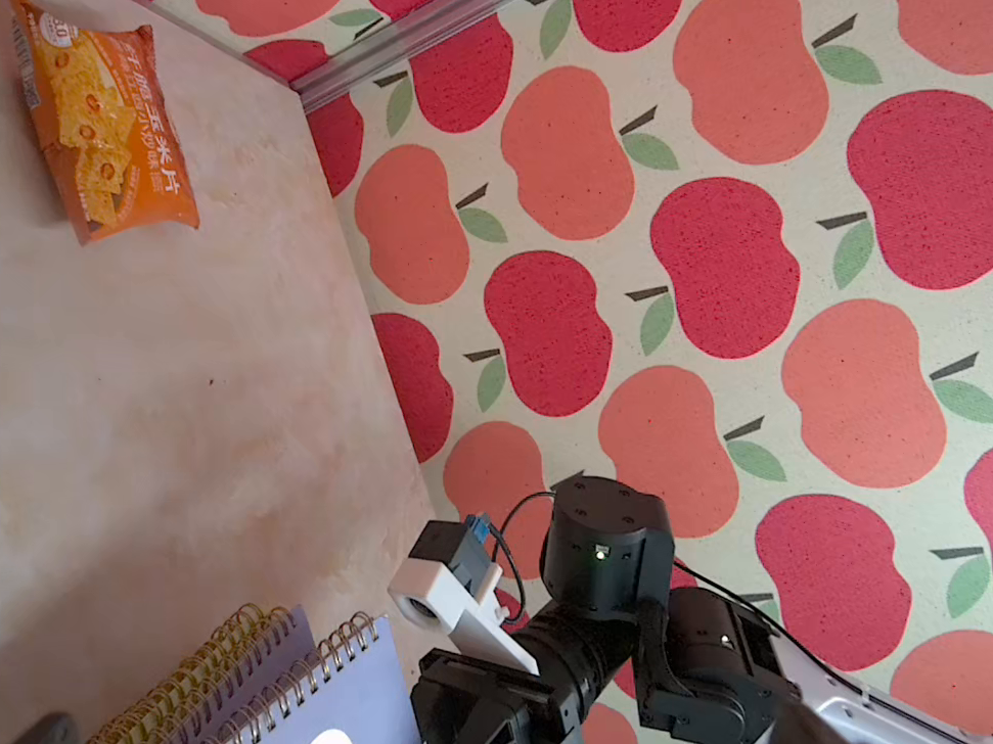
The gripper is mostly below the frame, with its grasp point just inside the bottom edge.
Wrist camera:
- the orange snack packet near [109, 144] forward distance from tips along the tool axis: 34.5 cm
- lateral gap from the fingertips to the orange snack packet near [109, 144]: Left by 17.6 cm
